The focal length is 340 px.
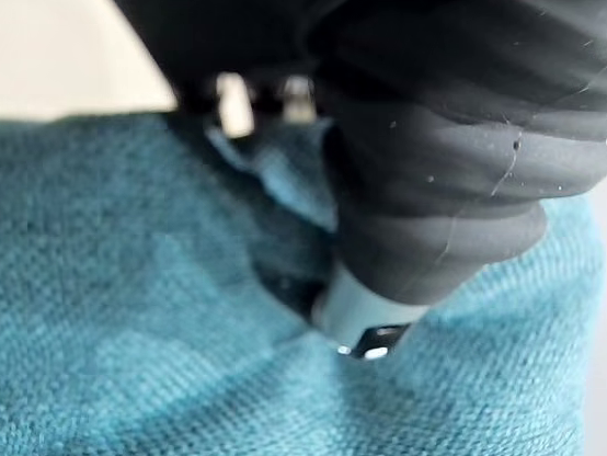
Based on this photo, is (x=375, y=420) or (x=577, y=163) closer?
(x=577, y=163)

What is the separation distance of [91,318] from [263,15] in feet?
0.33

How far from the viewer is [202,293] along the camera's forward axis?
108mm

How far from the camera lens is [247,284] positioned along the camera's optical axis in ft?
0.37

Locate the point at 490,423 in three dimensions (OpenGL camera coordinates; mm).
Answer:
(49, -51, -87)

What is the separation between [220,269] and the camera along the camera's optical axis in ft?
0.38

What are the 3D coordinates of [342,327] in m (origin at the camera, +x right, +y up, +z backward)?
(0.011, -0.029, -0.098)

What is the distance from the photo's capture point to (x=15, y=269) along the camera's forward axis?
0.10m

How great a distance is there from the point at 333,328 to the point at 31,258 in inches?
3.54

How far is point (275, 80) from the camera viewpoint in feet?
0.43

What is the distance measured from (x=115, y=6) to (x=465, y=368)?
155 mm

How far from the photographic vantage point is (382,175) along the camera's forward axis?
0.07 metres

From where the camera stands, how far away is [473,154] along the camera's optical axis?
0.06m

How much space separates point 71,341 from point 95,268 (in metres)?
0.02

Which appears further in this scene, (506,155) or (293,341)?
(293,341)

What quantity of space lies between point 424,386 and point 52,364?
0.10 meters

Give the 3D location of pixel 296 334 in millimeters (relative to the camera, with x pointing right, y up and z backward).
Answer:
(-2, -34, -109)

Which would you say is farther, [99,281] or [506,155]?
[99,281]

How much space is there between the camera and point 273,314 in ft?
0.37

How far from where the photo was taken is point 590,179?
68mm

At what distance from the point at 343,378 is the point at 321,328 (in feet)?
0.05
